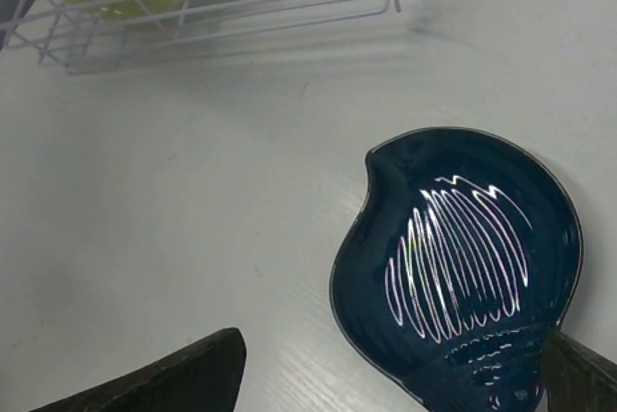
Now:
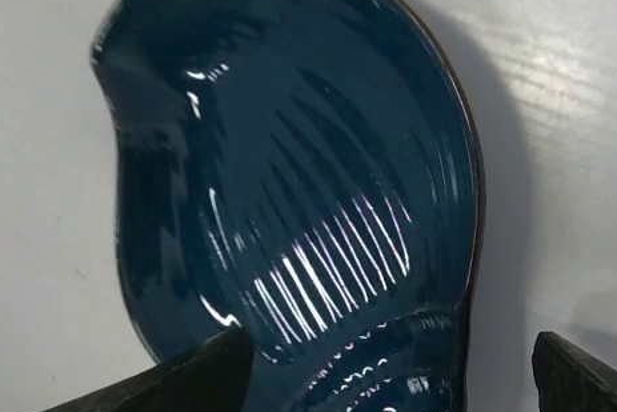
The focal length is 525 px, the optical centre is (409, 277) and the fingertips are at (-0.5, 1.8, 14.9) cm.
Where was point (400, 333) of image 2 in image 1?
[511, 338]
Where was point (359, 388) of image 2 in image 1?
[477, 365]
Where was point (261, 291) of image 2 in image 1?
[427, 300]
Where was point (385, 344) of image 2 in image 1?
[500, 343]
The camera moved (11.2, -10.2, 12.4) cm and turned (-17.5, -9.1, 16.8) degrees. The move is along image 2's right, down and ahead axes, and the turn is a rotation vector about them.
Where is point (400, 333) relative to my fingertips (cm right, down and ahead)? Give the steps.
In image 1: (511, 338)
Lens distortion: small
Without the rotation = (511, 338) rotated by (17.5, 9.1, -16.8) degrees = (594, 130)
Disparity in y = 130 − 333 = -203 px
Pixels from centre = 130 − 277 = -147 px
Depth = (focal length × move down − pixels from centre × move ahead) / disparity = (525 × (-10.2) − (-147) × 12.4) / (-203) = (-5355 − (-1822.8)) / (-203) = -3532.2 / (-203) = 17.4 cm
Right of the camera = (x − centre x) × depth / focal length = (400 − 409) × 17.4 / 525 = -0.3 cm
Down from the camera = (y − centre y) × depth / focal length = (333 − 277) × 17.4 / 525 = 1.9 cm
Offset = (right, down, depth) − fingertips = (-0.3, 1.9, 17.4) − (-0.5, 1.8, 14.9) = (0.2, 0.1, 2.5) cm
If I closed now, would that point be between the fingertips? no
